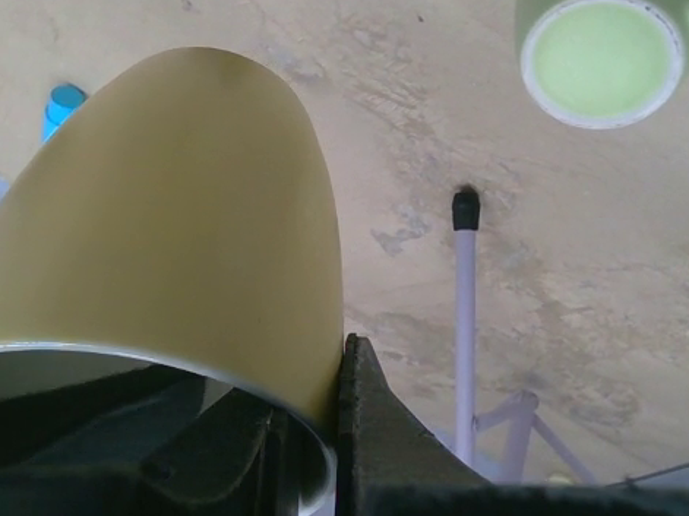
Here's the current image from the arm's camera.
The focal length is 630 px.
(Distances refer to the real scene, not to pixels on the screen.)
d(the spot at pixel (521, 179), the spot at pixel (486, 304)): 0.142 metres
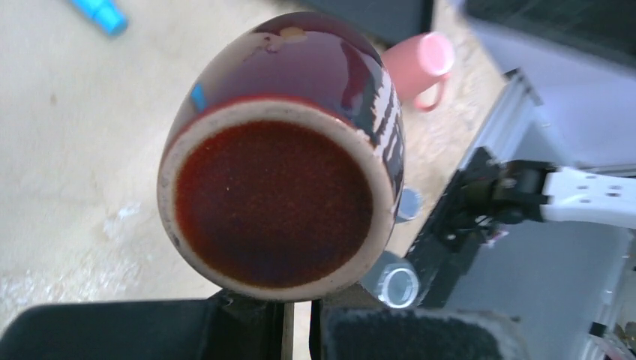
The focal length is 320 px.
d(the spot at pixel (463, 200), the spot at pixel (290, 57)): 0.547 metres
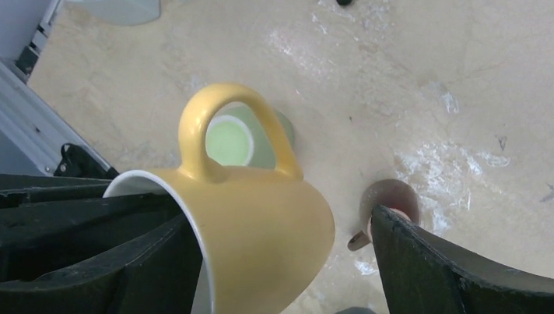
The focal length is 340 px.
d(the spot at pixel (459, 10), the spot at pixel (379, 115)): 0.131 metres
